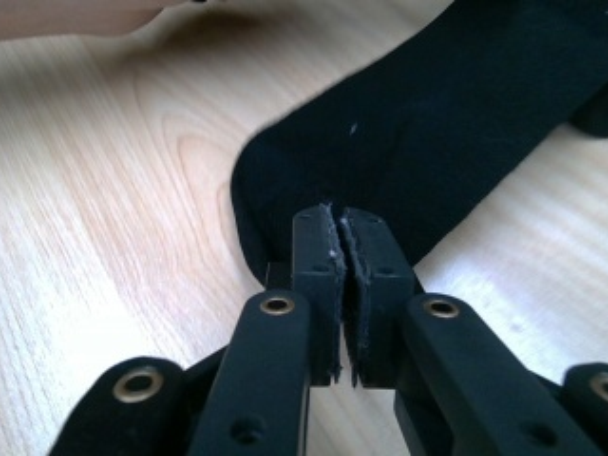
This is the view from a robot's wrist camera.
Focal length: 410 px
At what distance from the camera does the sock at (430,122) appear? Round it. The camera is 14 cm from the sock at (430,122).
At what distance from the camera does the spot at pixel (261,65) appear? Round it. The camera is 18 cm from the spot at pixel (261,65).
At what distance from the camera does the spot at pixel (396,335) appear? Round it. The camera is 8 cm from the spot at pixel (396,335).
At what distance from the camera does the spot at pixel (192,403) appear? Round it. The camera is 6 cm from the spot at pixel (192,403).
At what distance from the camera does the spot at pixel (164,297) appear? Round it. The camera is 12 cm from the spot at pixel (164,297).
